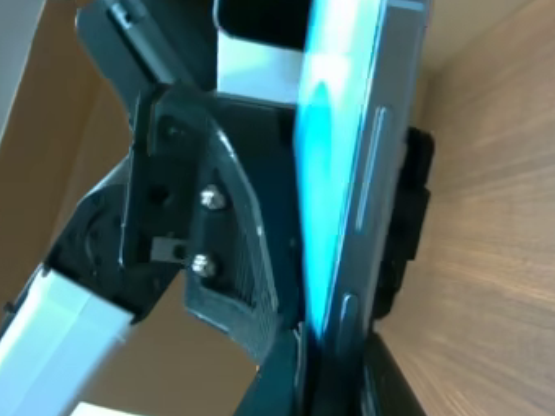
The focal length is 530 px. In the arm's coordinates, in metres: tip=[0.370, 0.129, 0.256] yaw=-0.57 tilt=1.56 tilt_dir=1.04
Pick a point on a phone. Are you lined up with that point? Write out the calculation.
Phone: at (355, 115)
Spot straight below the gripper: right of the image
Offset right in the image ≈ 0.043 m (measured in the arm's xy plane; from this camera angle, the point appears left of the landing spot)
Offset up in the image ≈ 0.003 m
Image right, in the arm's axes = (cos(yaw), sin(yaw)) = (cos(-0.57), sin(-0.57)) = (0.842, -0.540)
Image up, in the arm's axes = (-sin(yaw), cos(yaw)) = (0.540, 0.842)
Move = offset right × image right + offset up × image up = 0.043 × (0.842, -0.540) + 0.003 × (0.540, 0.842) = (0.038, -0.021) m
Goal = tip + move = (0.370, 0.129) + (0.038, -0.021) = (0.408, 0.108) m
Distance to move = √(0.038² + (-0.021)²) = 0.043 m
Lined up (within 0.02 m)? 0.043 ≥ 0.02, so no
